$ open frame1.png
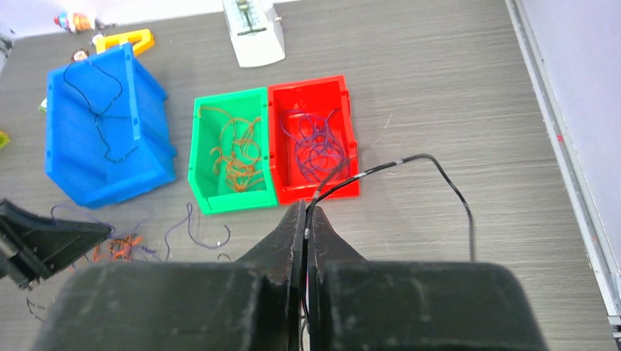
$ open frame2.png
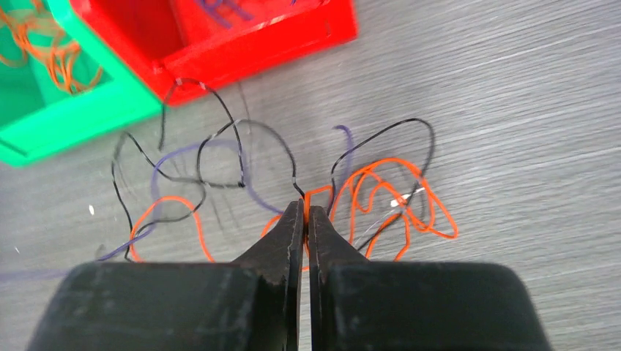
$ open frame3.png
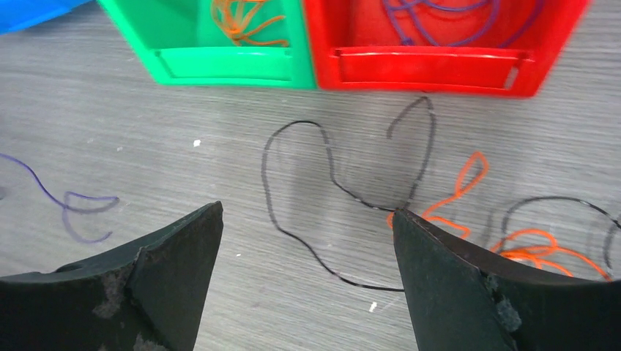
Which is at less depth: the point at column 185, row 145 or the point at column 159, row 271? point at column 159, row 271
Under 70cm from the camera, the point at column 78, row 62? yes
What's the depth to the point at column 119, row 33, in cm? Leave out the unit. 27.1
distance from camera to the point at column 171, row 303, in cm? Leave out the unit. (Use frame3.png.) 9.6
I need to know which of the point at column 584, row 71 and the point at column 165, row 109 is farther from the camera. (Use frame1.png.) point at column 165, row 109
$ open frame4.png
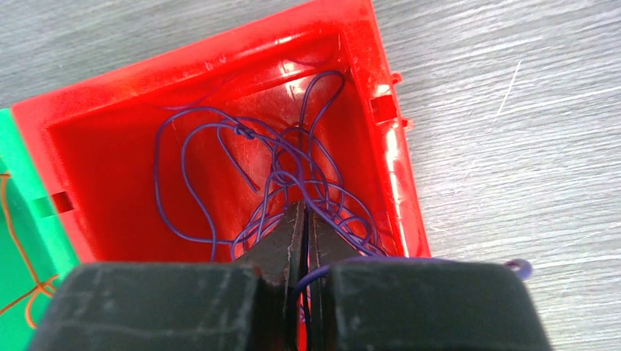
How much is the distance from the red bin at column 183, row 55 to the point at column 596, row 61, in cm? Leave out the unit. 18.8
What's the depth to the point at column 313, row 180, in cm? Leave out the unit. 17.1
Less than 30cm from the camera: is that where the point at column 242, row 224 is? yes
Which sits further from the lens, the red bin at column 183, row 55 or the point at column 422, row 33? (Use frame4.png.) point at column 422, row 33
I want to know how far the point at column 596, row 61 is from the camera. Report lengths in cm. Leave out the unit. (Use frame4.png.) 15.4
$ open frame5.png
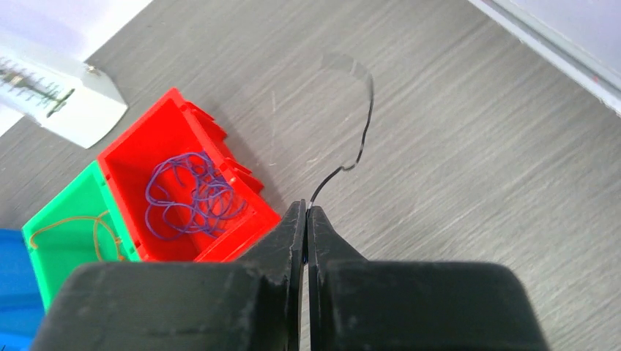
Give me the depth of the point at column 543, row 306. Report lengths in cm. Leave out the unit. 25.4
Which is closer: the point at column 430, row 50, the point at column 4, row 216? point at column 430, row 50
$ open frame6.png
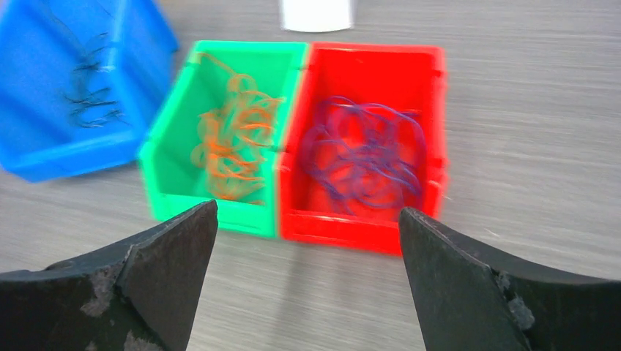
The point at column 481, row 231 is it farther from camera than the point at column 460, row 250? yes
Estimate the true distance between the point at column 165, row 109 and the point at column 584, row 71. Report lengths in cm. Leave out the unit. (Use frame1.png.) 70.4
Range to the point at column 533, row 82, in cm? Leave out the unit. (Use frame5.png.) 29.9
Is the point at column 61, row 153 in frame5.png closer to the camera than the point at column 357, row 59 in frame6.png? no
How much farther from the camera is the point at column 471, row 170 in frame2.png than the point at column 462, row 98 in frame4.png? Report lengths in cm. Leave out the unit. 3.2
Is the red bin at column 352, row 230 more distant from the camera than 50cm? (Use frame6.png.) no
